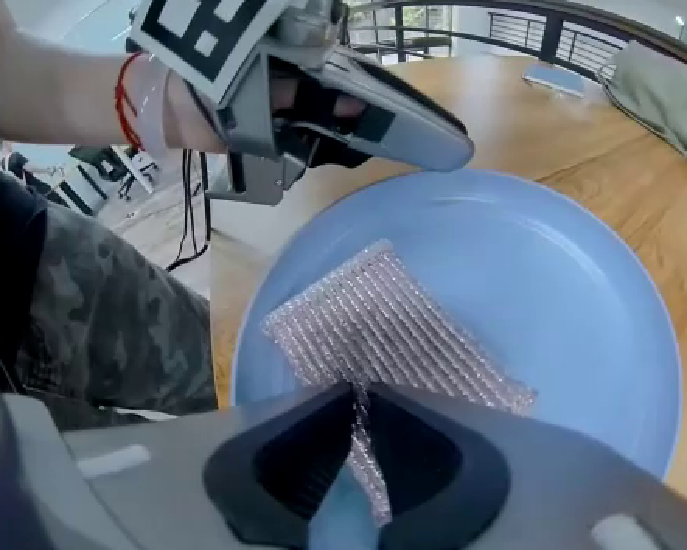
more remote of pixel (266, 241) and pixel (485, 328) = pixel (266, 241)
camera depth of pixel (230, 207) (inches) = 9.8
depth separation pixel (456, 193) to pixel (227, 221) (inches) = 3.2
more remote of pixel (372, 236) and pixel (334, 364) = pixel (372, 236)
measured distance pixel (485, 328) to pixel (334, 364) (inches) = 3.5
